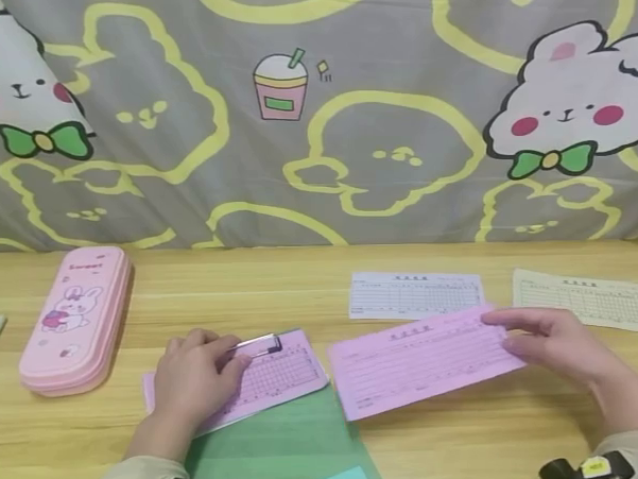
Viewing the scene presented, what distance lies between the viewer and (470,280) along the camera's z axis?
0.61 metres

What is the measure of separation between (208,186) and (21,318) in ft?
0.92

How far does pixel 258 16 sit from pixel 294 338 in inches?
13.93

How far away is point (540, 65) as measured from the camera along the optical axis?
0.50m

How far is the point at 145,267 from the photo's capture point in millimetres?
679

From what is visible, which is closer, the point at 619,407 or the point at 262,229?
the point at 619,407

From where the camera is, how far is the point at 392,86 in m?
0.53

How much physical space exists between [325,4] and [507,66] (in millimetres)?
190

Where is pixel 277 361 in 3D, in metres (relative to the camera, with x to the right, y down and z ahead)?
(-0.043, 0.143, 0.518)

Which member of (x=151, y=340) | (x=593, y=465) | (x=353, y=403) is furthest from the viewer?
(x=151, y=340)

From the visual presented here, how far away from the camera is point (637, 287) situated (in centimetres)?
57.3

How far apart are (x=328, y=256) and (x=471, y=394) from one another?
28.6 centimetres

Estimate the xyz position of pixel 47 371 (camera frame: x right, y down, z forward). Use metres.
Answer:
(-0.255, 0.140, 0.489)

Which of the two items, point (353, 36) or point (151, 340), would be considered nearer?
point (353, 36)

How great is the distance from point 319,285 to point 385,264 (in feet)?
0.31

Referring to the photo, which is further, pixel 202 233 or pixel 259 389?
pixel 202 233

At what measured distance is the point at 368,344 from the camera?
466 mm

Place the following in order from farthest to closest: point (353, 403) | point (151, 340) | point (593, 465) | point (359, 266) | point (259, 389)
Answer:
point (359, 266) → point (151, 340) → point (259, 389) → point (353, 403) → point (593, 465)

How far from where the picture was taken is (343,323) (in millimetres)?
568

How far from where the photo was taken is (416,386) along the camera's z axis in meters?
0.43

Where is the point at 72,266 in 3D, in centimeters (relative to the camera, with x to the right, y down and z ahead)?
(-28.6, 3.6, 61.4)

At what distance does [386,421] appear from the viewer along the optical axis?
0.46 m

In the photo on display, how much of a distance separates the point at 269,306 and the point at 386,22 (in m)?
0.36
